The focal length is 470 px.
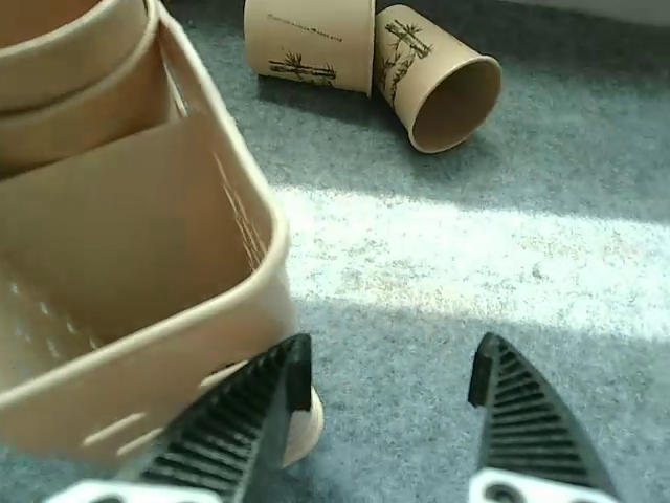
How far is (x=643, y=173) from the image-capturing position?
35.2cm

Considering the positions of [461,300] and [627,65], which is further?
[627,65]

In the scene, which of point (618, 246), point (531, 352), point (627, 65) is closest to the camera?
point (531, 352)

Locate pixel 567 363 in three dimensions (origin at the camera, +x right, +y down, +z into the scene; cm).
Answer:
(12.9, 6.5, 27.7)

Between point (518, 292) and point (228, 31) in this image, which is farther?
point (228, 31)

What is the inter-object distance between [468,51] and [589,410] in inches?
8.90

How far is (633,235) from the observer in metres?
0.326

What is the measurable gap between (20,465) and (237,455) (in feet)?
0.632

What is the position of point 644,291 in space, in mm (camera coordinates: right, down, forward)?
(193, 26, 308)

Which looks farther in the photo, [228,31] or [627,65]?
[627,65]

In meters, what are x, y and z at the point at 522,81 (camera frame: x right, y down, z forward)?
(0.139, -0.135, 0.373)

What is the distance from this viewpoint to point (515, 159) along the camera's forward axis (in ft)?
1.109

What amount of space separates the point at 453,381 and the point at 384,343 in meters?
0.043

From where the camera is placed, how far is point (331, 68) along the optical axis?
0.321 meters

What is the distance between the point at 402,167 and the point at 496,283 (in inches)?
3.87

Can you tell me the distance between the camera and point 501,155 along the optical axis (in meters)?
0.338

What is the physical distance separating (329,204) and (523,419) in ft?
0.717

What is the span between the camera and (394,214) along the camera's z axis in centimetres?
30.1

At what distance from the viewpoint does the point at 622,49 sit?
1.342 ft

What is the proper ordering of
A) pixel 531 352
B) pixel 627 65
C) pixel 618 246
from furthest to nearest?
pixel 627 65
pixel 618 246
pixel 531 352

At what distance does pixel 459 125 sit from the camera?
1.109ft

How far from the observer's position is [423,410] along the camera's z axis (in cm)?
25.2
